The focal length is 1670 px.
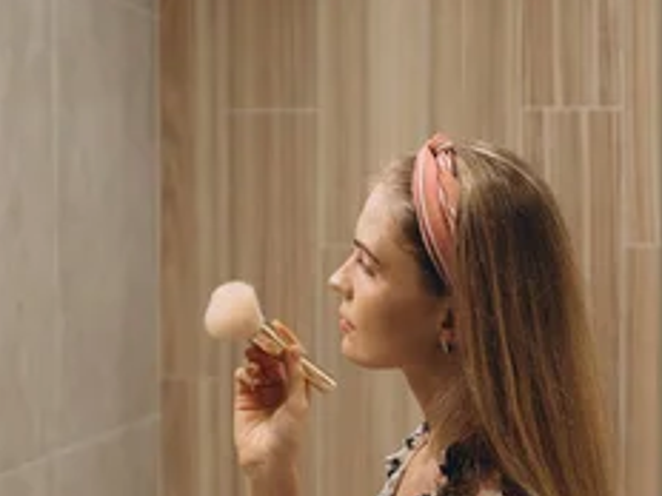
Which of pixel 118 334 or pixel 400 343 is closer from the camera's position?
pixel 400 343

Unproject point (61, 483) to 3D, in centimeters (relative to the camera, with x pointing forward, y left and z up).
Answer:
(264, 42, -37)

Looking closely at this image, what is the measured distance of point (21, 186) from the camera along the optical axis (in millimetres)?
2487

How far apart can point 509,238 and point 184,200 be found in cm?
179

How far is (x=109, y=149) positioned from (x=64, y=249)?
313 mm

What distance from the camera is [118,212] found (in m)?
2.98

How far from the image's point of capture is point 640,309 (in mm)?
3095

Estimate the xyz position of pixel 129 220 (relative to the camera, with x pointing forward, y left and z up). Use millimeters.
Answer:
(3051, 360, 48)

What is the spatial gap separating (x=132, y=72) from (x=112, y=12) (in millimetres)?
150

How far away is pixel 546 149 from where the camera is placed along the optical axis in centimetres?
312

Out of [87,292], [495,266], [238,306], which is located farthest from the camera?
[87,292]

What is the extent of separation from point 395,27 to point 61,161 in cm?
79

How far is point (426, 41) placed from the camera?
3.17 metres

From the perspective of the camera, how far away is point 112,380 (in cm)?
292

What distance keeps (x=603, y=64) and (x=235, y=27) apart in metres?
0.70

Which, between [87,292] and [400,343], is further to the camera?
[87,292]

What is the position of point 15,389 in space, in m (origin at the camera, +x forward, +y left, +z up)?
(2.44, 0.45, -0.20)

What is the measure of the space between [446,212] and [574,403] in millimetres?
213

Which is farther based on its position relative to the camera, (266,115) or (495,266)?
(266,115)

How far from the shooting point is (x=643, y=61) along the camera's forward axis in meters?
3.10

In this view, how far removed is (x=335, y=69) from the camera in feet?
10.5

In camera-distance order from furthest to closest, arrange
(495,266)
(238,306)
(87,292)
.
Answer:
1. (87,292)
2. (238,306)
3. (495,266)

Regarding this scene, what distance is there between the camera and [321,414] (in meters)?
3.17
